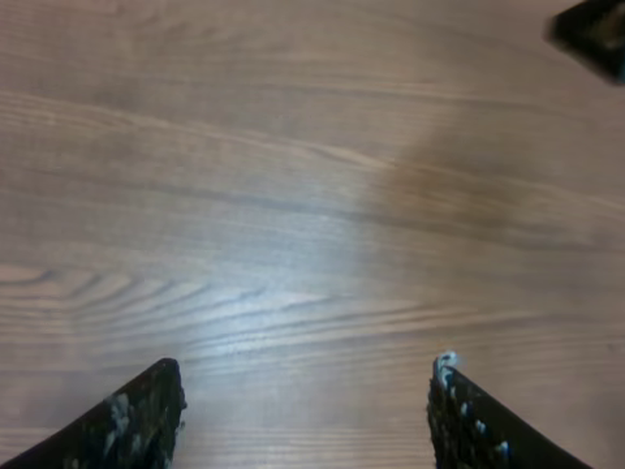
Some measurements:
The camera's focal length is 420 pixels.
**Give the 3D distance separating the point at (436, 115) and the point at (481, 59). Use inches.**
About 5.0 inches.

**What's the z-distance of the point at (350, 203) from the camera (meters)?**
Close to 0.453 meters.

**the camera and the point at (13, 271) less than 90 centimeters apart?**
Yes

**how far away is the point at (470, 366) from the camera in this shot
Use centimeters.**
I'd estimate 44.0 centimeters.

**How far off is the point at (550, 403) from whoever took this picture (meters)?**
Depth: 0.456 meters.

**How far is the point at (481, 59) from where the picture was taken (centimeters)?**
The point at (481, 59) sits about 57.0 centimeters away.

